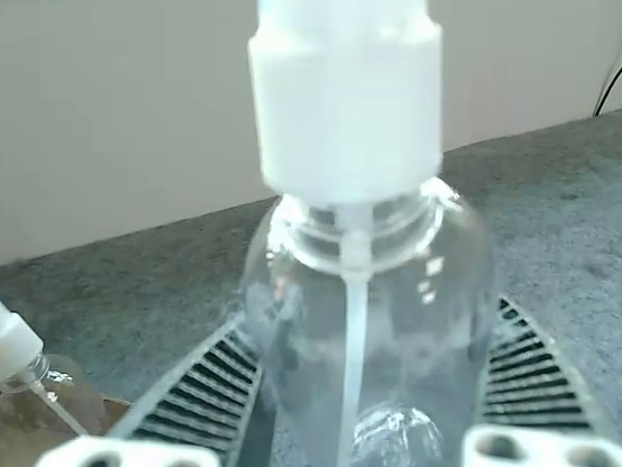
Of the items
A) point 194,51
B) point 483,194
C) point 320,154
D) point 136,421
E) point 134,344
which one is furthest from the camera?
point 483,194

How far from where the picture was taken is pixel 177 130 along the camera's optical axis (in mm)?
438

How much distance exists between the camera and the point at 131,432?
0.09 metres

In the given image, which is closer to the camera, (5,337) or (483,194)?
(5,337)

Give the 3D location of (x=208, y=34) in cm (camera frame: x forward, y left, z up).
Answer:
(40.6, 8.2, 15.9)

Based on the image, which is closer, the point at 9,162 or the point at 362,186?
the point at 362,186

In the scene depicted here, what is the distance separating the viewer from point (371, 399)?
0.10 m

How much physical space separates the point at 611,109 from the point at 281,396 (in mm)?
707

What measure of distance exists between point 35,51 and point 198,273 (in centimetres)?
19.9

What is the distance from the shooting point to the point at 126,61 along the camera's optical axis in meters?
0.39

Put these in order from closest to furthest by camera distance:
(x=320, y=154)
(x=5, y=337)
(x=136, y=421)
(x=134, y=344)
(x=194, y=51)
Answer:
(x=320, y=154) → (x=136, y=421) → (x=5, y=337) → (x=134, y=344) → (x=194, y=51)

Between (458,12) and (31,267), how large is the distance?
0.46 meters

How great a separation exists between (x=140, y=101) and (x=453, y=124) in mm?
345

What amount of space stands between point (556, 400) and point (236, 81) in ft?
1.31

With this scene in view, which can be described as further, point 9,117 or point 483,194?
point 483,194

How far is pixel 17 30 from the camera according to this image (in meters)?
0.35

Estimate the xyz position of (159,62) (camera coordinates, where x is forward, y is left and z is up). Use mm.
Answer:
(401, 119, 135)

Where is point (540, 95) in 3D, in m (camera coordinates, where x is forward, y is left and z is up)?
(0.616, -0.283, 0.170)

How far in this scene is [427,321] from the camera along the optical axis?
0.09 m

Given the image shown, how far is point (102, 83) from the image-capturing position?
1.280 feet

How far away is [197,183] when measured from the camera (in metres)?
0.47

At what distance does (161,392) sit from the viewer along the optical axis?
0.10m

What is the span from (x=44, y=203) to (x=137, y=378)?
0.18 meters
